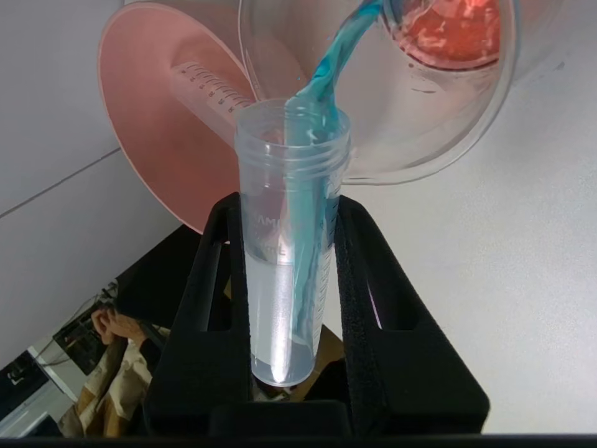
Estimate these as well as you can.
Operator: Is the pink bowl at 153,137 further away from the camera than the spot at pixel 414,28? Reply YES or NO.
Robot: YES
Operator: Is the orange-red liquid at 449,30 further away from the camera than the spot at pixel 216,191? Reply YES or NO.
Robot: NO
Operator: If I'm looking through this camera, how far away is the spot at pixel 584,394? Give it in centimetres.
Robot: 27.7 centimetres
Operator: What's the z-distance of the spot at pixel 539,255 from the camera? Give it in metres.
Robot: 0.239 metres
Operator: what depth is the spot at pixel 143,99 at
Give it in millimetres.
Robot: 268 millimetres
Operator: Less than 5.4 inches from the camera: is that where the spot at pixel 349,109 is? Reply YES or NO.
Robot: NO
